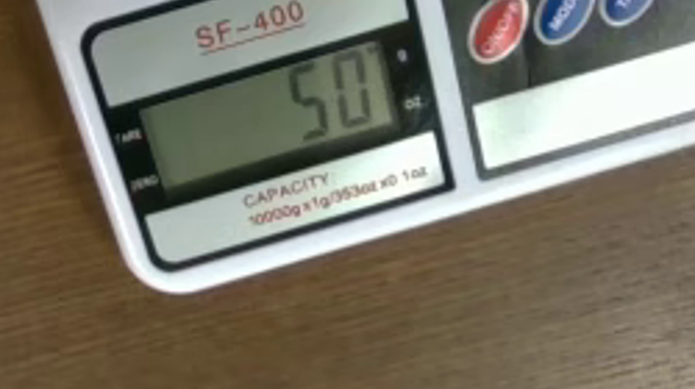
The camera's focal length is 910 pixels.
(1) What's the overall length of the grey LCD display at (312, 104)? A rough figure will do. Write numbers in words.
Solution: two inches
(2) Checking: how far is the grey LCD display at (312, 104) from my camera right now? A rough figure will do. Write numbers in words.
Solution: eight inches
